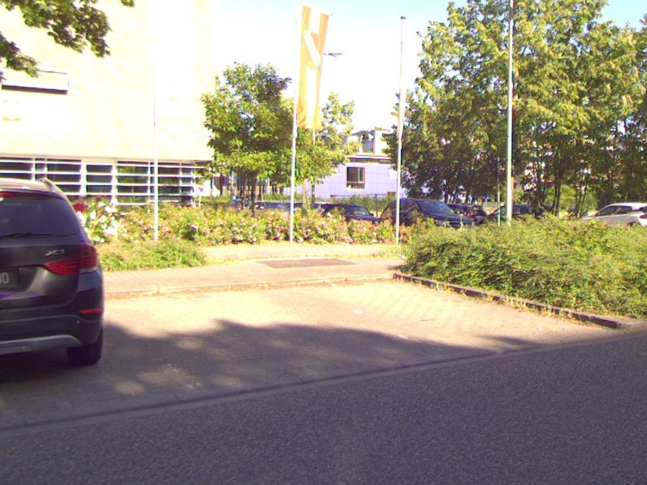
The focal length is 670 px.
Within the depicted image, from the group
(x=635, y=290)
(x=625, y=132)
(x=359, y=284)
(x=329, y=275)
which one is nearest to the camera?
(x=635, y=290)

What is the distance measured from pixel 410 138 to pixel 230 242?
101ft

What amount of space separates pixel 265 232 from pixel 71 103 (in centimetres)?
872

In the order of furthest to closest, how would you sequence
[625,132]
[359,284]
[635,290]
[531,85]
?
[625,132], [531,85], [359,284], [635,290]

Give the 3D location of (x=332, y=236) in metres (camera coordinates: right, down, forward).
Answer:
(0.25, -0.17, 16.99)

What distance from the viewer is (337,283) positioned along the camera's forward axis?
32.7 feet

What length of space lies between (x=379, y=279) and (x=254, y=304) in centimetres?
282

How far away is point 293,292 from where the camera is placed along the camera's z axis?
9.26m

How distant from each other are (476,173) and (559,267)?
101 ft

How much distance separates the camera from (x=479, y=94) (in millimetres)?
19704

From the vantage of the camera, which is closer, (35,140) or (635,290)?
(635,290)

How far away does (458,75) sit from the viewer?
21.7 m

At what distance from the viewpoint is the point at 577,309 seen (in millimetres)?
7905

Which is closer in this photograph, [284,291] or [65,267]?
[65,267]

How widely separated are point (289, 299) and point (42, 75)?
1618 centimetres

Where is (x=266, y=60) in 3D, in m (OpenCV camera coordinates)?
(-1.60, -4.96, 18.63)

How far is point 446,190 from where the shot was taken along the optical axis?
144 feet

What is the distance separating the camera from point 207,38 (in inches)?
931

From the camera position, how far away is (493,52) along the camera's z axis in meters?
18.4

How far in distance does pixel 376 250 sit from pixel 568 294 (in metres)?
6.26

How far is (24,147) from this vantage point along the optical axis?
70.6ft

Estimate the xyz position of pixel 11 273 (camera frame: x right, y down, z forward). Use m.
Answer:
(-2.32, 0.21, 5.16)

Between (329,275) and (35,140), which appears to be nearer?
(329,275)
